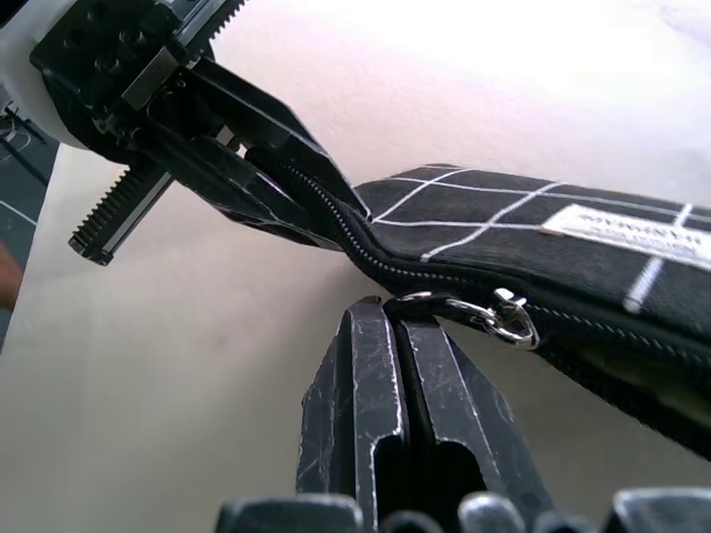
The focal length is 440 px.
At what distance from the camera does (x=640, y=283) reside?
0.078 meters

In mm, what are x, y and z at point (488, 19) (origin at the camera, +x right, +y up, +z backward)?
(88, 159, -279)

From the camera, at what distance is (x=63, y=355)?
0.207 metres

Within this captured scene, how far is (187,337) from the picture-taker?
0.195 metres

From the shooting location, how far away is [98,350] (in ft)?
0.667

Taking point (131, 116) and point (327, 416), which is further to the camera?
point (131, 116)

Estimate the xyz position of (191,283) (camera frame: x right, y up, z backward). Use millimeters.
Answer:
(-77, -8, -212)

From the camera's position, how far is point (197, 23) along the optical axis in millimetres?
131

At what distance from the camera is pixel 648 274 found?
81 mm

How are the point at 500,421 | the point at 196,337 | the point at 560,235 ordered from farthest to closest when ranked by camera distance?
the point at 196,337 > the point at 560,235 > the point at 500,421

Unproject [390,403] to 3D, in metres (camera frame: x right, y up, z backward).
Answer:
(0.006, -0.019, -0.061)

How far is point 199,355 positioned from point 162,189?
0.267 feet

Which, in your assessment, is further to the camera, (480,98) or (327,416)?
(480,98)

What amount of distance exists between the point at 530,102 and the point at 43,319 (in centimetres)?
27.5

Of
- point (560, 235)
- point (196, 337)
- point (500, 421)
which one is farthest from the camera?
point (196, 337)

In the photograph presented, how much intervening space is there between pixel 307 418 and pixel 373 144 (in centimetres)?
19.6

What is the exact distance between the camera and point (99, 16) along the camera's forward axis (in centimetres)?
11.2

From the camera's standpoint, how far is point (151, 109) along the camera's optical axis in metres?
0.124

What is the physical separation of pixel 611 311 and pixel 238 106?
0.351 ft

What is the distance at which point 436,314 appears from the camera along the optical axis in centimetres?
8.7

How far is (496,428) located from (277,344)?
13.1cm

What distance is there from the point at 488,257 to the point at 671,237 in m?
0.040
